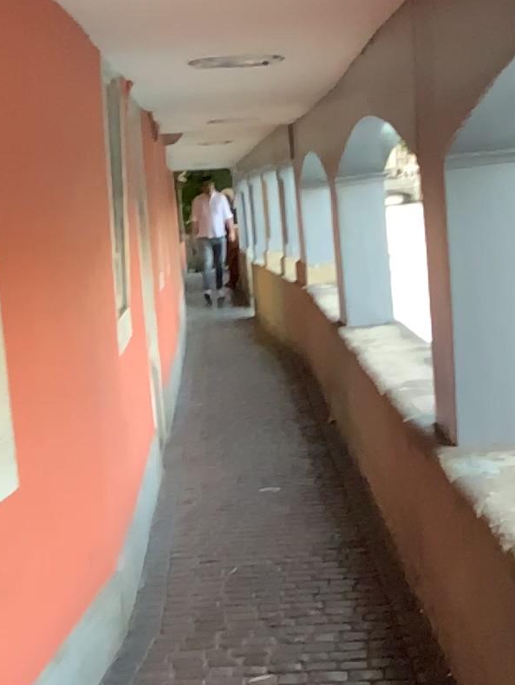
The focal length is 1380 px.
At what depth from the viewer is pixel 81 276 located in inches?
165

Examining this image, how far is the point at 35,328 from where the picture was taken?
12.5 feet

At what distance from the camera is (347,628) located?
4397mm

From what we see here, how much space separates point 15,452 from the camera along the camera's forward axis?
3531 millimetres

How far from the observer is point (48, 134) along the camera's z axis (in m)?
3.97

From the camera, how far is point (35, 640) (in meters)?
3.56

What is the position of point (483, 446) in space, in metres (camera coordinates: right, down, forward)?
(0.67, 0.31, 4.11)

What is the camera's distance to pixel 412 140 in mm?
4027

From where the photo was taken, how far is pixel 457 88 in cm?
368

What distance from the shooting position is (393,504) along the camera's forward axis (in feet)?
14.3
